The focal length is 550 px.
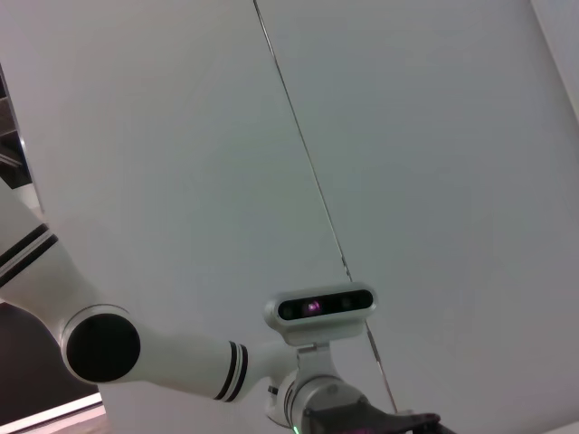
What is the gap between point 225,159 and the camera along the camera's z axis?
0.81m

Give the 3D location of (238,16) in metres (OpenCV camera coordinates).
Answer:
(-0.086, -0.302, 0.824)

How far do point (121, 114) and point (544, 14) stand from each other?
0.65 metres

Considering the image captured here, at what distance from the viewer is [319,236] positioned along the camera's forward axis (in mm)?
811

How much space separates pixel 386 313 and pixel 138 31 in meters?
0.56

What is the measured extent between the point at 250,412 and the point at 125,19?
1.998ft

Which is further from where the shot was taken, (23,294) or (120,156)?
(120,156)

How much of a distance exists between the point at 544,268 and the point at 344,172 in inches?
12.79

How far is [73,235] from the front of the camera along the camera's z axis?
809 mm

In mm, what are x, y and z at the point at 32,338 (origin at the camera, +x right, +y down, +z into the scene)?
(-1126, 515, 2366)

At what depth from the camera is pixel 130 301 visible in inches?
31.67

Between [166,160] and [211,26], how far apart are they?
0.21 meters

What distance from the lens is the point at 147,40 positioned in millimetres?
821

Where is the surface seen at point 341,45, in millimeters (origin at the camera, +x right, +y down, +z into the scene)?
(69, -259, 824)

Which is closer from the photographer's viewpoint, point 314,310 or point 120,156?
point 314,310

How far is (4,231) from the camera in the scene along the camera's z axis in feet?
1.44

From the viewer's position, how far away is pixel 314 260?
81.0cm

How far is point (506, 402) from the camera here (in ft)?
2.63

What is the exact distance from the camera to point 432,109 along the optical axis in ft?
2.69

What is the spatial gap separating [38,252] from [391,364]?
0.53 meters

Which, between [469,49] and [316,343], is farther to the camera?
[469,49]
